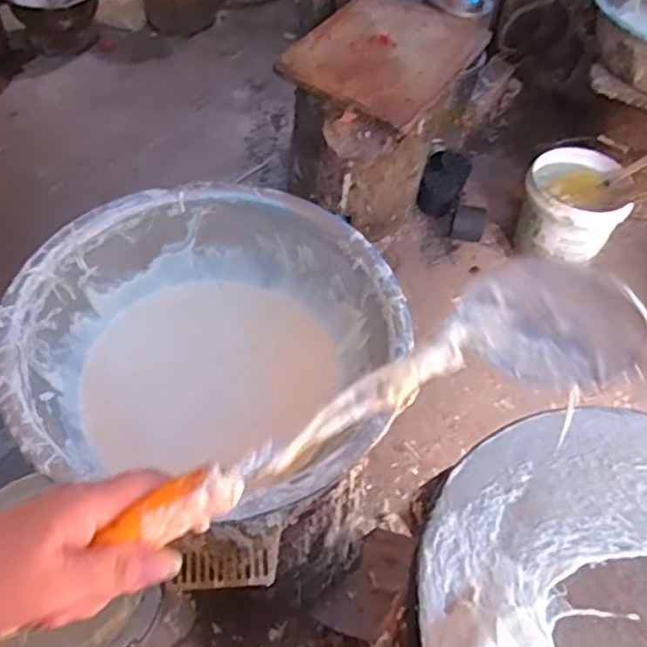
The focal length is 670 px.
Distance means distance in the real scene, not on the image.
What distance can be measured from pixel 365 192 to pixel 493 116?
3.068ft

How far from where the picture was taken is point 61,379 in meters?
0.890

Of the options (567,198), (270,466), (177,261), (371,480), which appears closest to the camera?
(270,466)

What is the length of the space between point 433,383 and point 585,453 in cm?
101.6

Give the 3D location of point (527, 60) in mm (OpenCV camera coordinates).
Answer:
(782, -1008, 2563)

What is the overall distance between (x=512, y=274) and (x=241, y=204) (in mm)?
676

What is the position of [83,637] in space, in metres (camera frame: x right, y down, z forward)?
(-0.296, 0.387, 0.820)

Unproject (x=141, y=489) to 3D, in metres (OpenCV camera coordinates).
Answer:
(-0.094, 0.085, 0.343)

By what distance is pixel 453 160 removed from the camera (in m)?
2.049

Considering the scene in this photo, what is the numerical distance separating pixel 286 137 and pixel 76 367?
142.9 cm

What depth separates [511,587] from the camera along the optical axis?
500 millimetres

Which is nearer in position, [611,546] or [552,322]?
[552,322]

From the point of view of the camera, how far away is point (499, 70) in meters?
2.367

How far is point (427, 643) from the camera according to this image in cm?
47.6

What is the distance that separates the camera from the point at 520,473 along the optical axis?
22.14 inches

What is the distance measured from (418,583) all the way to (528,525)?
0.331 ft

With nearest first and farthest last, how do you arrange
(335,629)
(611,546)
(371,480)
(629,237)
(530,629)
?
1. (530,629)
2. (611,546)
3. (335,629)
4. (371,480)
5. (629,237)

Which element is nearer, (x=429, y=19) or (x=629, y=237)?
(x=429, y=19)

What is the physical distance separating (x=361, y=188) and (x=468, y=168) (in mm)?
483

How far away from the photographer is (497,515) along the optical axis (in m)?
0.539

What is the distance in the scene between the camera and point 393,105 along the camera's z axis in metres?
1.529

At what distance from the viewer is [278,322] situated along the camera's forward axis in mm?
957

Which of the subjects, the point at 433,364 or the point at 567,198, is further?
the point at 567,198
